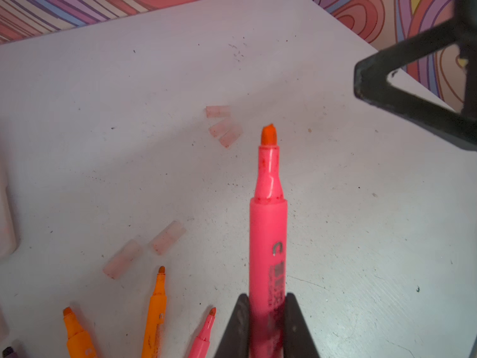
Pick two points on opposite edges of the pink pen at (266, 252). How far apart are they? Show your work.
Actual size ~ 1.4 cm
Endpoints: (249, 252), (285, 252)
Size in the image = 285 - 249 = 36 px
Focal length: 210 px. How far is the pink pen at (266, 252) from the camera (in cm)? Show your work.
Depth = focal length * actual size / size in the image = 210 * 1.4 / 36 = 8.2 cm
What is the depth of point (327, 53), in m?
0.457
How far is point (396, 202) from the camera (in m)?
0.317
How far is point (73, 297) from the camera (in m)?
0.202
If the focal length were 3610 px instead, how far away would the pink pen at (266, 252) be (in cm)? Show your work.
Depth = focal length * actual size / size in the image = 3610 * 1.4 / 36 = 140.4 cm
